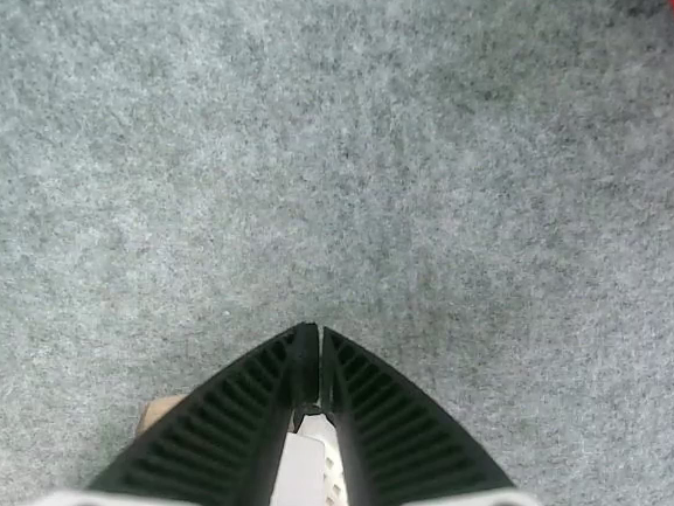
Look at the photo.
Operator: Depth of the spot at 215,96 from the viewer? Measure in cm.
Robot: About 19.8 centimeters from the camera.
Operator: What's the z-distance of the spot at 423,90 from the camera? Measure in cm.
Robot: Approximately 19.1 centimeters.
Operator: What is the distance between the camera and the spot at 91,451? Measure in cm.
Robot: It's roughly 26.2 centimeters from the lens.
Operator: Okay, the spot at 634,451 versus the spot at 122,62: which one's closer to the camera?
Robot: The spot at 122,62 is in front.
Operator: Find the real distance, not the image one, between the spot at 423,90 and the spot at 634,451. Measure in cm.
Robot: The distance is about 19.1 centimeters.
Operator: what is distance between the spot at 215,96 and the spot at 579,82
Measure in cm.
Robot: roughly 13.3 centimeters
